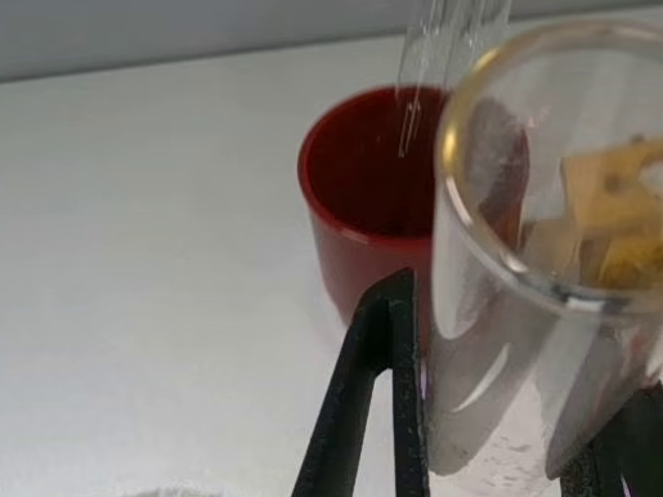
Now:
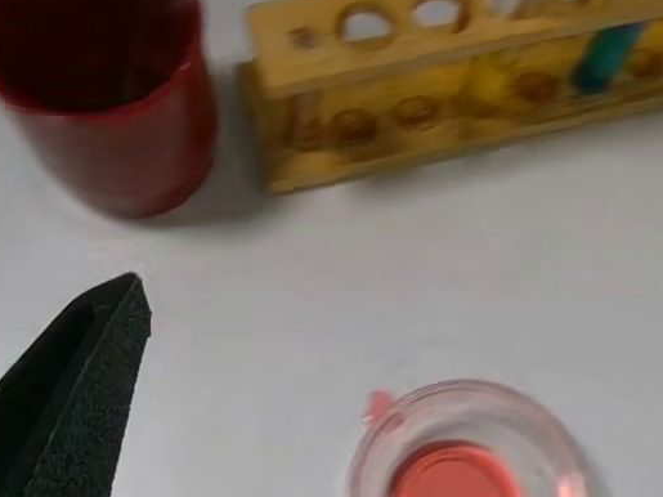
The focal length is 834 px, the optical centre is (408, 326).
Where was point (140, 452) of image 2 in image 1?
out of view
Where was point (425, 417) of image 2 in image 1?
out of view
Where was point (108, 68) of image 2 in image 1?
[405, 214]
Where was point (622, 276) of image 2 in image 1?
out of view
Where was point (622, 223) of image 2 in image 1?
out of view
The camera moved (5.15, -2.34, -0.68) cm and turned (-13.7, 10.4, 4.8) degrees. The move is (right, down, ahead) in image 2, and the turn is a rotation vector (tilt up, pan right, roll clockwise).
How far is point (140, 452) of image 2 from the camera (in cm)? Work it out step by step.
In image 1: out of view, so can't triangulate
Depth ≈ 33.6 cm
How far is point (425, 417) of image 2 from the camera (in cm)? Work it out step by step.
In image 1: out of view, so can't triangulate
Depth ≈ 34.8 cm
